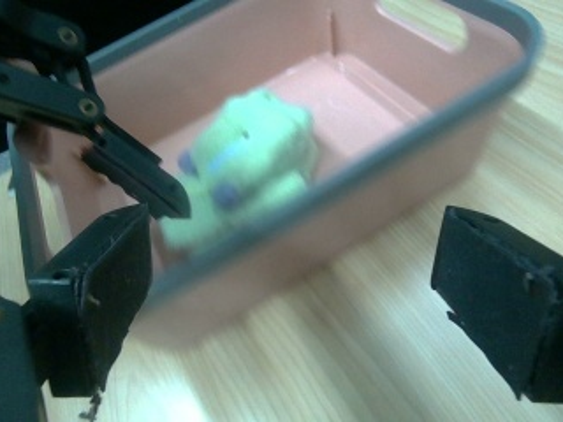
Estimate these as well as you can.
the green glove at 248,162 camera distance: 0.22 m
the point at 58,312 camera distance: 0.06 m
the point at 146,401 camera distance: 0.21 m
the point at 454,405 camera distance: 0.19 m
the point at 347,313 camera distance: 0.22 m
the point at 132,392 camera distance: 0.21 m
